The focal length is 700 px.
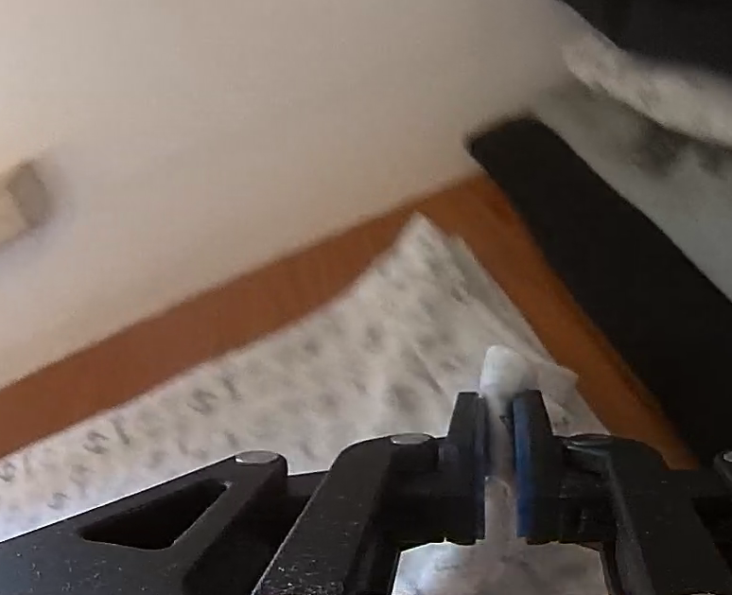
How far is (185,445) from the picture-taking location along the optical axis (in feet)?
0.869

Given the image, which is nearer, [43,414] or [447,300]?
[447,300]

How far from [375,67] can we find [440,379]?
18.7cm

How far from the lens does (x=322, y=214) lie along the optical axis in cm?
38.7

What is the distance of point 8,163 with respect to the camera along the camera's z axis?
347mm

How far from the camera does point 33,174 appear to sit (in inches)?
13.66

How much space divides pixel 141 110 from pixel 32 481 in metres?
0.189

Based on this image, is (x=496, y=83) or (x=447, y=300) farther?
(x=496, y=83)

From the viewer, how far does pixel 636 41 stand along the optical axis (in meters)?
0.269

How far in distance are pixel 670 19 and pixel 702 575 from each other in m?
0.235

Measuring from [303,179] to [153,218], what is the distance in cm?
8.5

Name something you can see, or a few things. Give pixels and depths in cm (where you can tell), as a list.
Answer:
- patterned white garment [257, 411]: 26.3 cm
- wooden tabletop [333, 288]

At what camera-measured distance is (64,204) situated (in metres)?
0.363

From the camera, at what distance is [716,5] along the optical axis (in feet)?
0.665

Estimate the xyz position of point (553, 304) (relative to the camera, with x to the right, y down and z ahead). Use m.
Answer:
(0.069, 0.003, 0.254)

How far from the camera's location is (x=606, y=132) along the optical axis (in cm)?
29.5

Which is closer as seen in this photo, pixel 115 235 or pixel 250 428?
pixel 250 428

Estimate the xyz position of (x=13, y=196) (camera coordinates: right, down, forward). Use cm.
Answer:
(-18.1, -4.7, 32.6)
